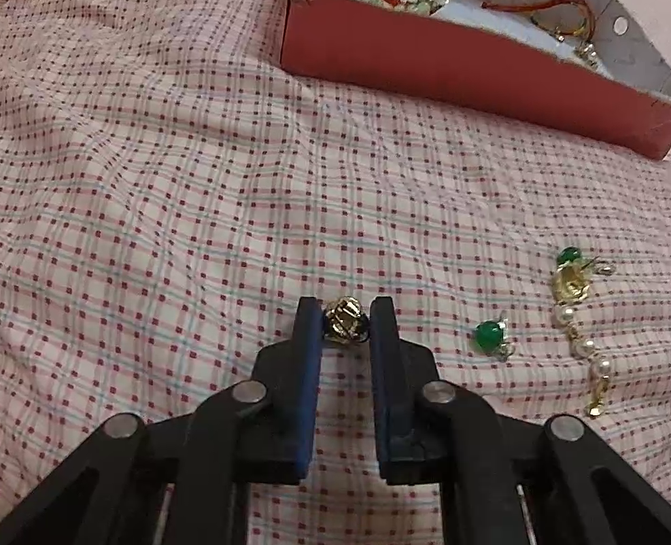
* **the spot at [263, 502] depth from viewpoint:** 3.9 inches
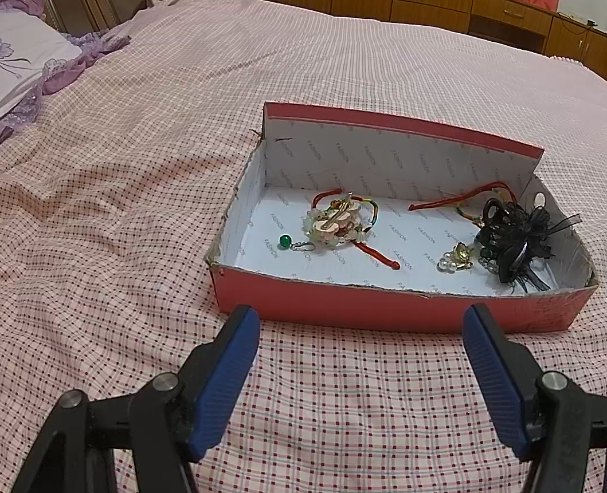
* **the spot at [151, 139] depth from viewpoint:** 15.5 inches
